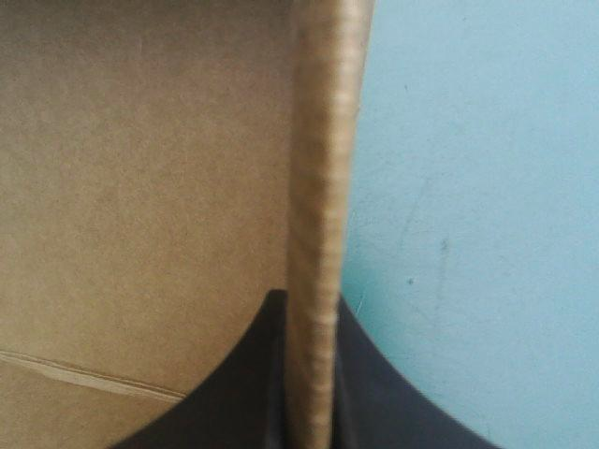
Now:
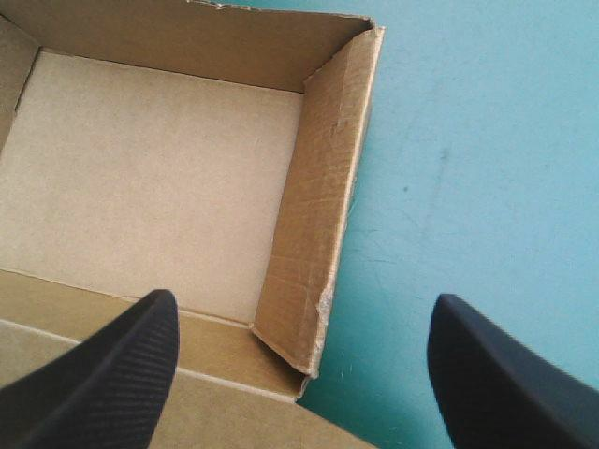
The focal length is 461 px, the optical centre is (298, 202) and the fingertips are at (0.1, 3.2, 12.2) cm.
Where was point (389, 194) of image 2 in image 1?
[396, 287]
